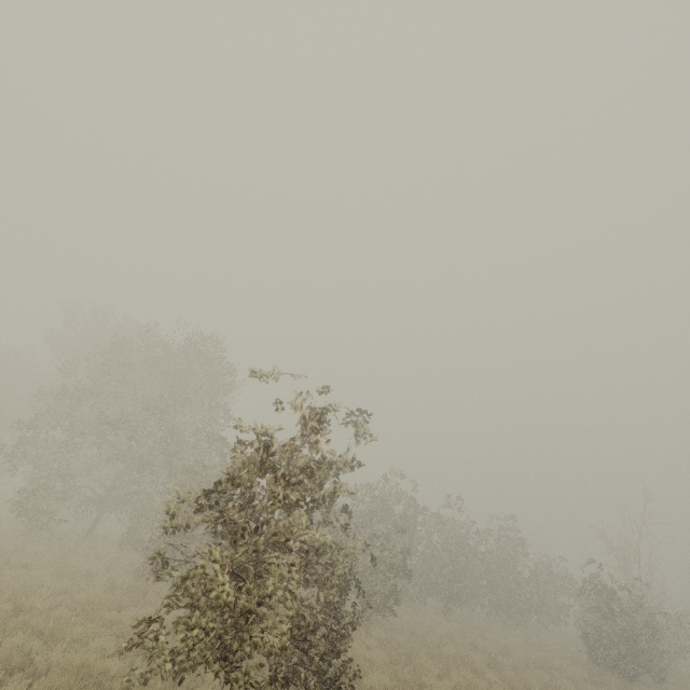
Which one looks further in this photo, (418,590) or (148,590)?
(418,590)

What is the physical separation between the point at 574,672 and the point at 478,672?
6076 millimetres

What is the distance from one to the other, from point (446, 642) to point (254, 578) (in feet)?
48.5

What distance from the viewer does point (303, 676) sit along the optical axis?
6406 millimetres

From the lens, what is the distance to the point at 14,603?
8.42 m

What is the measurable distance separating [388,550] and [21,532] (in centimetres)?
1693

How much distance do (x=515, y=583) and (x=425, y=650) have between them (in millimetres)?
14366

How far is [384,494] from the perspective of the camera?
21.7 meters

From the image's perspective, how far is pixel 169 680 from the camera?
6.95 m

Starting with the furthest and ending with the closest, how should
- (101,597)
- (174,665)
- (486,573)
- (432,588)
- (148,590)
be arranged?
1. (486,573)
2. (432,588)
3. (148,590)
4. (101,597)
5. (174,665)

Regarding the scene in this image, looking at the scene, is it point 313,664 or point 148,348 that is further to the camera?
point 148,348

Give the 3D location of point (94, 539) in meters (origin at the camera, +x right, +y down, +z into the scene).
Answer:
(-13.15, 10.21, 18.09)

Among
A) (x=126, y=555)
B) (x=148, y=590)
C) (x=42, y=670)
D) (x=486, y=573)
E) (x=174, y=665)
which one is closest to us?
(x=174, y=665)

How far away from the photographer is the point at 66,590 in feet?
35.1

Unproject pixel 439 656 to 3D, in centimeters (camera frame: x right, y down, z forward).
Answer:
(330, 1088, 1206)

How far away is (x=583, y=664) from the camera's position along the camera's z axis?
631 inches

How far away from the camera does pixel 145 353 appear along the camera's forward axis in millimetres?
19141

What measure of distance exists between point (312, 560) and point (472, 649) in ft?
43.8

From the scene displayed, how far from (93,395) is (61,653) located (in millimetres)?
12865

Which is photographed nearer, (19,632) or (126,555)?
(19,632)

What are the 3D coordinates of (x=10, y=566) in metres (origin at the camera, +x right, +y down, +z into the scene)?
(-11.61, 7.68, 11.96)

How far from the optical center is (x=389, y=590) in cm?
1511

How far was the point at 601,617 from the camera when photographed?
17391mm
